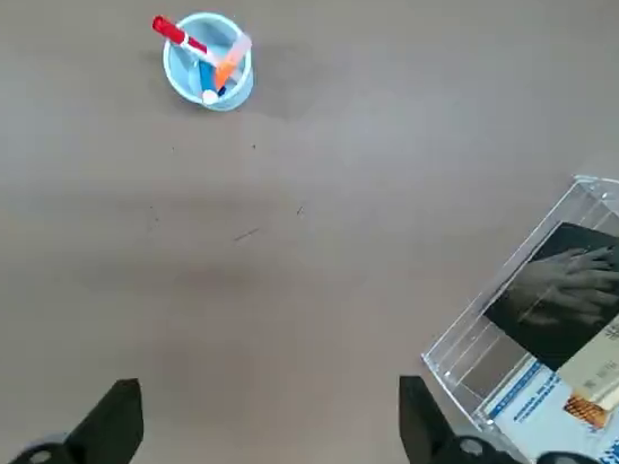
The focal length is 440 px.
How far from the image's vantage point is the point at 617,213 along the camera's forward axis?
1.909 feet

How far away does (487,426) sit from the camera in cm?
51.4

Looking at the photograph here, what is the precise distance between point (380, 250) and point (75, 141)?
41.7cm

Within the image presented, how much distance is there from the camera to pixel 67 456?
104mm

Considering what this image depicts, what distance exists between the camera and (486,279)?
0.59 m

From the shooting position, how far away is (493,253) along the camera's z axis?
58.6 centimetres

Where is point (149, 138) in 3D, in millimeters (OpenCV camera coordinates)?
(-203, -120, 549)

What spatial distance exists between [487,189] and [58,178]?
55.7 centimetres

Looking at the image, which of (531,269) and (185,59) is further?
(531,269)

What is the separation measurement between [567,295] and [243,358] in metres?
0.41

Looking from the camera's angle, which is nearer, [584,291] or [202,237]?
[584,291]

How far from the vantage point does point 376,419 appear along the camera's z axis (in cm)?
62.0

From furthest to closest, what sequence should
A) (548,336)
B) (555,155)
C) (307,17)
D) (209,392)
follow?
(209,392)
(555,155)
(307,17)
(548,336)

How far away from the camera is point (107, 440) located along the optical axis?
4.59 inches

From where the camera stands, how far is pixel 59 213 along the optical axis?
22.07 inches

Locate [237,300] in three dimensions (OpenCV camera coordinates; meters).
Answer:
(-0.096, 0.092, 0.586)

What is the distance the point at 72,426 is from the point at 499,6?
2.612 ft
